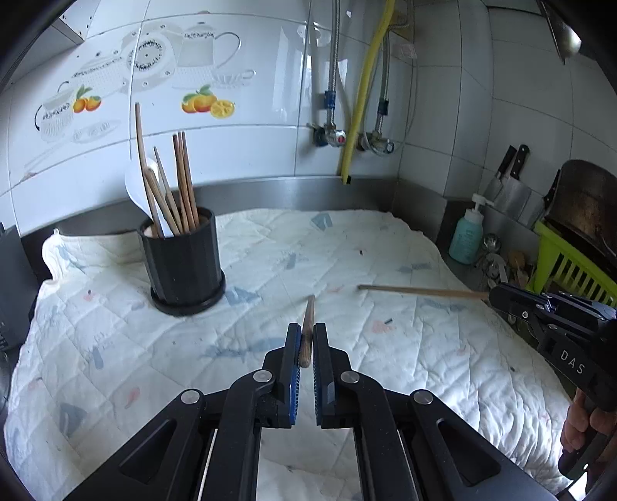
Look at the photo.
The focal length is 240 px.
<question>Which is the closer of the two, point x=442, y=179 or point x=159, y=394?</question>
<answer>Point x=159, y=394.</answer>
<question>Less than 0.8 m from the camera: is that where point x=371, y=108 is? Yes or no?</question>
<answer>Yes.</answer>
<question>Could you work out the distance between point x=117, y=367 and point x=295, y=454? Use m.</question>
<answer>About 0.210 m.</answer>
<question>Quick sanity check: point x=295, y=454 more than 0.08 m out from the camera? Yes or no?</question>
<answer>Yes.</answer>
